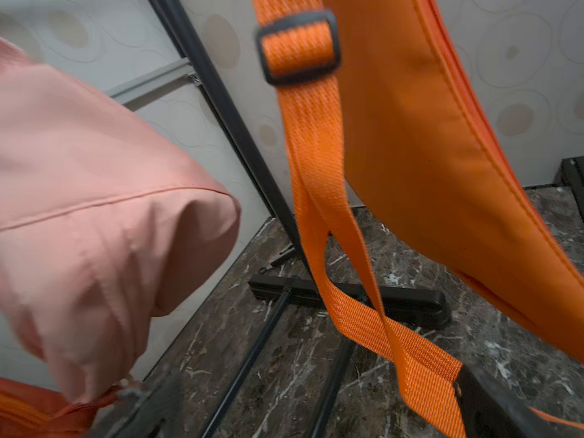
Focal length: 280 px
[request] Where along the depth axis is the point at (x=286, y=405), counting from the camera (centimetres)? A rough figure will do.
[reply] 39
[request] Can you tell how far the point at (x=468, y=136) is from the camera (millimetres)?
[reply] 91
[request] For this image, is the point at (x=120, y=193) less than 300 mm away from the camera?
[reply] yes
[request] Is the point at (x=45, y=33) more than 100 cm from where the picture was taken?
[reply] no
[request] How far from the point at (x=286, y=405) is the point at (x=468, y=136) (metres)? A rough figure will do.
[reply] 0.41
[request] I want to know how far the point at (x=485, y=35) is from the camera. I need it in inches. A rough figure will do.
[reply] 17
